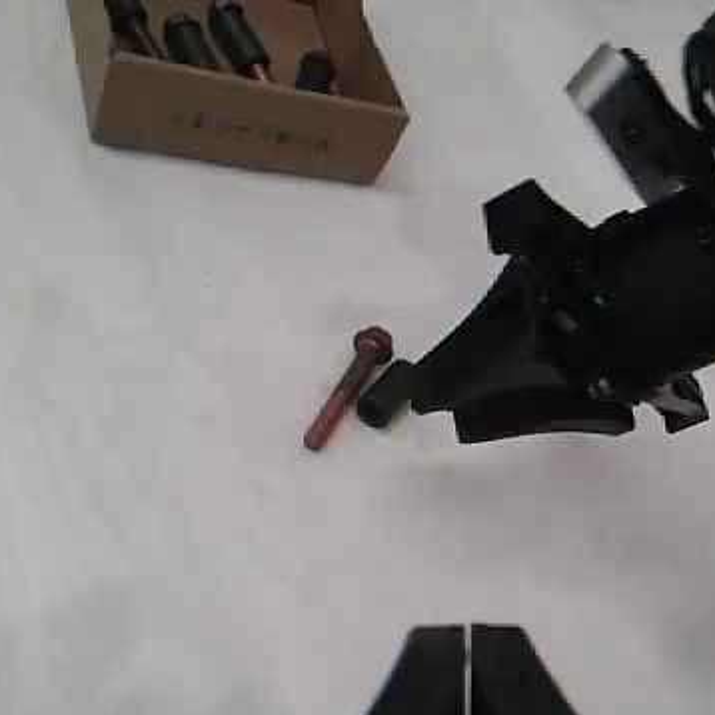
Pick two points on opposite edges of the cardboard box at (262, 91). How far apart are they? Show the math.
Actual span ≈ 15.3 cm
Edges: (82, 91), (396, 91)
Apparent span = 396 - 82 = 314 px
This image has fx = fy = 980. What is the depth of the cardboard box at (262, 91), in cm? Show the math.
Distance from the camera = focal length · actual span / apparent span = 980 · 15.3 / 314 = 47.8 cm
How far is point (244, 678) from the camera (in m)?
0.366
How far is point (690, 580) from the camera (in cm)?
49.7
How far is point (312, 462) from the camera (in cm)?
43.0
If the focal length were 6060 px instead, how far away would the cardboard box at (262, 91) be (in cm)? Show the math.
Distance from the camera = focal length · actual span / apparent span = 6060 · 15.3 / 314 = 295.3 cm
